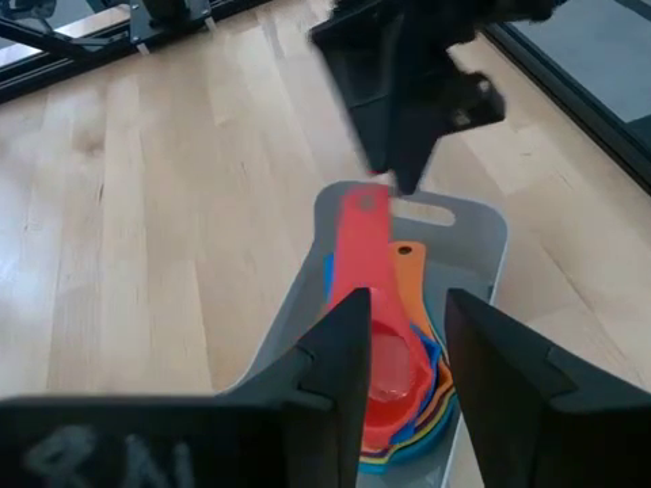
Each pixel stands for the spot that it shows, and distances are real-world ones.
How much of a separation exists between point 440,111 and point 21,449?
0.788 ft

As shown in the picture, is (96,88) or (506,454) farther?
(96,88)

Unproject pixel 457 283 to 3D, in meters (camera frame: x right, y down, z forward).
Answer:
(0.104, 0.031, 0.339)

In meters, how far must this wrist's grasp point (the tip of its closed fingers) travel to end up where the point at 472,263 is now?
0.244

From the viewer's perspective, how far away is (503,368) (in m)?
0.070

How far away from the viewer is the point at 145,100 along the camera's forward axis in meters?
0.610

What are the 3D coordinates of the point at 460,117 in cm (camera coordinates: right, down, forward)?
(9.0, -8.5, 28.7)

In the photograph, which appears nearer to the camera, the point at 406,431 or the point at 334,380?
the point at 334,380

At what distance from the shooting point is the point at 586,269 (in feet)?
1.044

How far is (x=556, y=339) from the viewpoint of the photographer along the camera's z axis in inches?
11.66

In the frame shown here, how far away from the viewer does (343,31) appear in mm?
217

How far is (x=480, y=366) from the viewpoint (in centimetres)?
8.0

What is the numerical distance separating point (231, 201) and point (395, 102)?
28.1cm

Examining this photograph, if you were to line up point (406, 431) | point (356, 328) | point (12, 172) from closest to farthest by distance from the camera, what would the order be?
point (356, 328) → point (406, 431) → point (12, 172)

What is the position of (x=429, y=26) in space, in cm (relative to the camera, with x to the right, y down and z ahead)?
(5.0, -10.5, 20.8)

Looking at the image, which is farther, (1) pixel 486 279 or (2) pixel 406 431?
(1) pixel 486 279

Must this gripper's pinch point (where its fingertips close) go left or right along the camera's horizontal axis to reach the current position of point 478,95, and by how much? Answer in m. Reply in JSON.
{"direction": "right", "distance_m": 0.072}

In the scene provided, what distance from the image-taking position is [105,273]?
449 millimetres

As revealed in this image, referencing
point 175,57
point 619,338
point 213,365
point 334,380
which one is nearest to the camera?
point 334,380

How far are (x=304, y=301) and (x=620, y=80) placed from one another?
1.776 metres

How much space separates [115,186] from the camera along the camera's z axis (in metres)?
0.522

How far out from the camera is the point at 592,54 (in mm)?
1661

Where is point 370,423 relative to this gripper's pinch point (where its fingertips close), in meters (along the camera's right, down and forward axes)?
(0.004, 0.076, 0.124)

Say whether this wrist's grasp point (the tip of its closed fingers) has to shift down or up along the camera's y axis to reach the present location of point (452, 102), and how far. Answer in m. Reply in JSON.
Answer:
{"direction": "up", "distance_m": 0.100}

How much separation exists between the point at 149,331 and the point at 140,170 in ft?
0.712

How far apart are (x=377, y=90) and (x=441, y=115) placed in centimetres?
4.7

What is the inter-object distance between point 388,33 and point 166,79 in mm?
504
